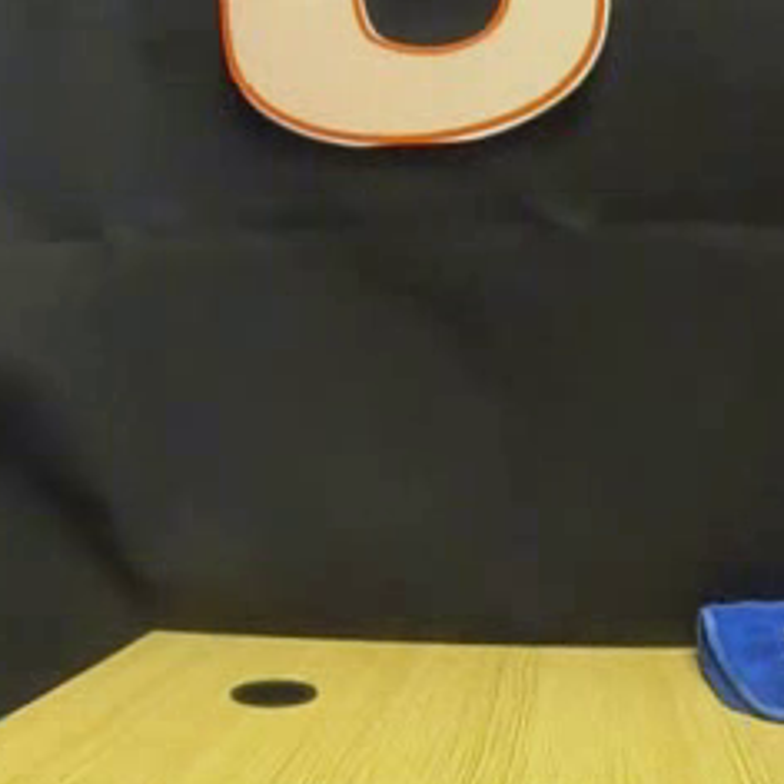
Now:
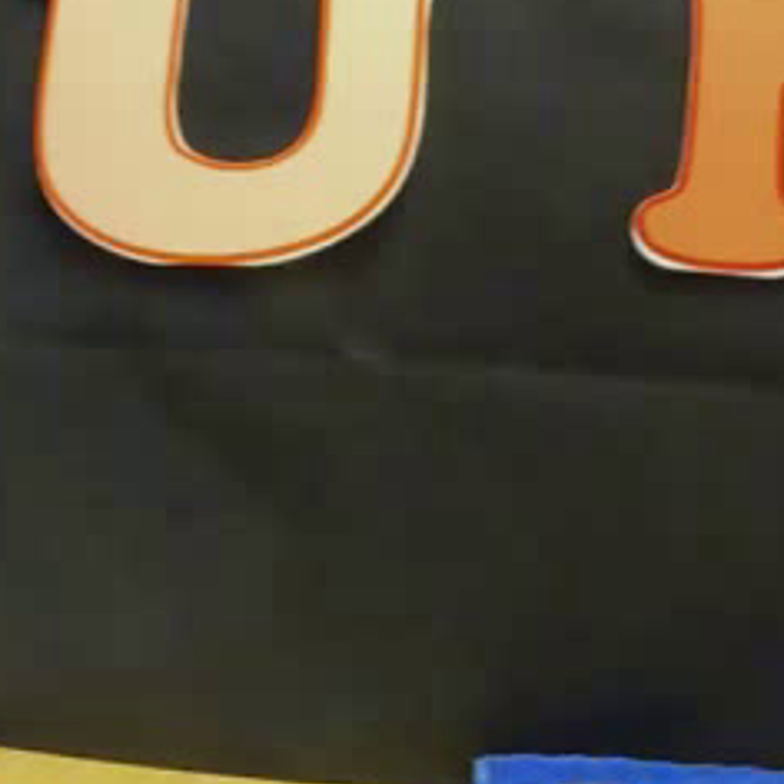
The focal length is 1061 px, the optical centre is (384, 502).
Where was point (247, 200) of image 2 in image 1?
[446, 81]
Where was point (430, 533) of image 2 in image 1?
[651, 392]
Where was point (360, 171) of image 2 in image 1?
[554, 48]
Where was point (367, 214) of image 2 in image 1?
[566, 87]
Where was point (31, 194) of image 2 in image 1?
[224, 90]
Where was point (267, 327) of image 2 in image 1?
[471, 202]
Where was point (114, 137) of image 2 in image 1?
[304, 32]
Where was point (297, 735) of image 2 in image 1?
[531, 600]
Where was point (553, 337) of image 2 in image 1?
[752, 196]
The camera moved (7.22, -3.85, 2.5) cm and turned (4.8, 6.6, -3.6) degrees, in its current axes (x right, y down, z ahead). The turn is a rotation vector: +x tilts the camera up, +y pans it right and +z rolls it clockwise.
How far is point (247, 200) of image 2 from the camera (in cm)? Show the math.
Match in image 1: (446, 81)
Lens distortion: too large to triangulate
Depth by eye ≈ 67.1 cm
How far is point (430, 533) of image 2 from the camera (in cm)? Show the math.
Match in image 1: (651, 392)
Lens distortion: too large to triangulate
Depth by eye ≈ 69.5 cm
